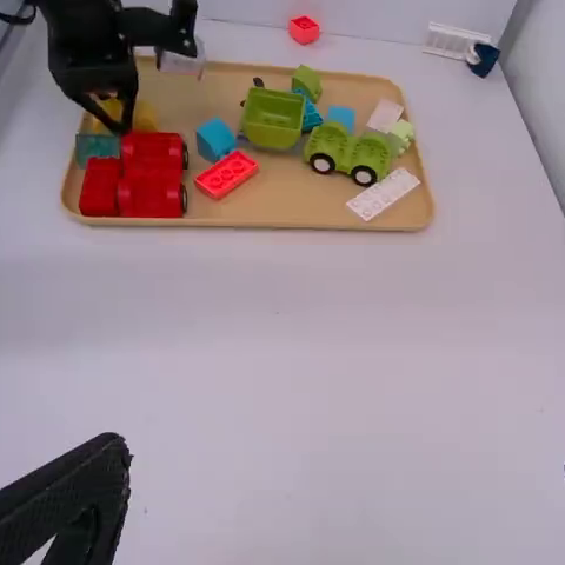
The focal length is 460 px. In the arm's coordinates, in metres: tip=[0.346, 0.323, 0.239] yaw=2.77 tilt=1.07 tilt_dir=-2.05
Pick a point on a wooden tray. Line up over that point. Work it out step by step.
Wooden tray: pixel (285, 197)
Spot straight below the gripper: (278, 562)
Error right in the picture: about -0.020 m
Error up in the picture: about 0.338 m
Picture right, in the arm's axes = (cos(yaw), sin(yaw)) = (cos(2.77), sin(2.77)) = (-0.932, 0.363)
Picture up, in the arm's axes = (-sin(yaw), cos(yaw)) = (-0.363, -0.932)
Move = error right * picture right + error up * picture up = -0.020 * (-0.932, 0.363) + 0.338 * (-0.363, -0.932) = (-0.104, -0.322) m
Goal = tip + move = (0.346, 0.323) + (-0.104, -0.322) = (0.242, 0.001) m
Length of the move = sqrt((-0.104)^2 + (-0.322)^2) = 0.338 m
Lined up before moving (within 0.02 m)? 0.338 >= 0.02, so no
